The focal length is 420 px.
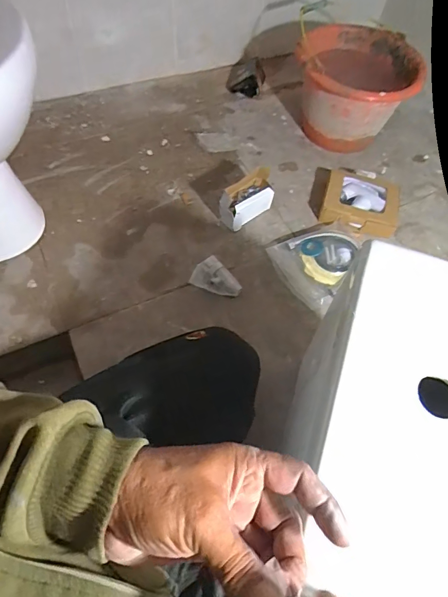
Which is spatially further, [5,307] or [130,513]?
[5,307]

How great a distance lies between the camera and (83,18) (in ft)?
3.339

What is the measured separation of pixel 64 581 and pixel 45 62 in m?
1.175

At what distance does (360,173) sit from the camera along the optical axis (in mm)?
966

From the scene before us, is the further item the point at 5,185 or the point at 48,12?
the point at 48,12

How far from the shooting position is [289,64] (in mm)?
1188

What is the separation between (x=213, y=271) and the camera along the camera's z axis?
80.8cm

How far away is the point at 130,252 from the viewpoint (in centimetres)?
85.9

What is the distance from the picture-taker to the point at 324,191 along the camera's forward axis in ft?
3.118

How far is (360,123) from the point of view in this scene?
3.073 ft

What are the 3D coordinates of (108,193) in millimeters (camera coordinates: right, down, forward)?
(-265, -241, 951)

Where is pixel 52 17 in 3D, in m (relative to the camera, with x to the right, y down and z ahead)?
(-0.390, -0.639, 0.943)

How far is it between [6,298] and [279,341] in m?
0.520

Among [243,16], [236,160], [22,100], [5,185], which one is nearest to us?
[22,100]

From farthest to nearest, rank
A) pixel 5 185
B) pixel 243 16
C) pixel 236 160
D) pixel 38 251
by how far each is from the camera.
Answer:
1. pixel 243 16
2. pixel 236 160
3. pixel 38 251
4. pixel 5 185

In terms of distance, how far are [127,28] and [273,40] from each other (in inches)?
16.36

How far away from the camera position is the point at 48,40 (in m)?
0.995

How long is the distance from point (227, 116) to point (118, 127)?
288 mm

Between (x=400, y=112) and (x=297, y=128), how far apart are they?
0.330 m

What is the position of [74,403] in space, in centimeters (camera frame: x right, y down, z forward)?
(-9.8, 6.9, 27.2)

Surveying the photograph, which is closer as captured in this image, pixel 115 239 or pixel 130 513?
pixel 130 513

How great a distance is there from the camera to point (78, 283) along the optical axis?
31.89 inches

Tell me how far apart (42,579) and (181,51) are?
51.60 inches
